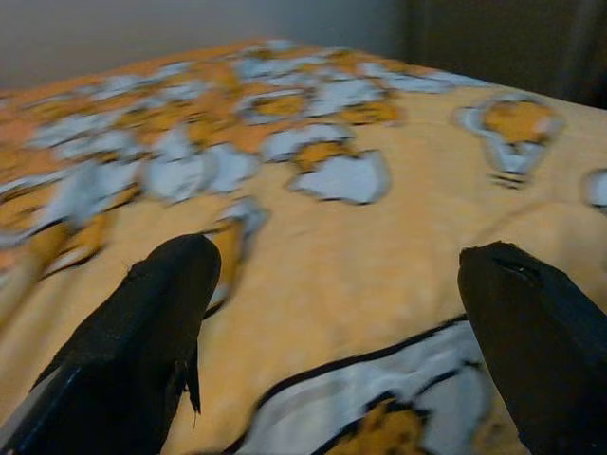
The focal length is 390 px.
Query: pixel (349, 133) further from lens than pixel (280, 93)
Result: no
Query: Pixel (353, 135) — depth? Use a full sentence.
Result: Along the camera's viewing axis, pixel (353, 135) is 55.0 cm out.
Query: please estimate depth for pixel (326, 365)
Use a full sentence.
Result: The camera depth at pixel (326, 365) is 27.2 cm.
Query: At what distance from the camera does pixel (277, 84) appear? Use a full sentence.
Result: Looking through the camera, pixel (277, 84) is about 83.9 cm away.
Query: Find the depth of pixel (131, 107). Use a full sentence.
Result: Pixel (131, 107) is at a depth of 84.0 cm.
Query: How far is pixel (353, 135) located from pixel (280, 93)? Use a full sentence.
Result: Pixel (353, 135) and pixel (280, 93) are 30.0 cm apart.
Query: In this picture, how far from the camera is pixel (575, 23)? Use a full sentence.
Result: Along the camera's viewing axis, pixel (575, 23) is 91.5 cm out.
Query: Please compute the straight-line distance between pixel (575, 23) and pixel (277, 84). Use a full sentence.
Result: The actual distance between pixel (575, 23) and pixel (277, 84) is close to 72.1 cm.
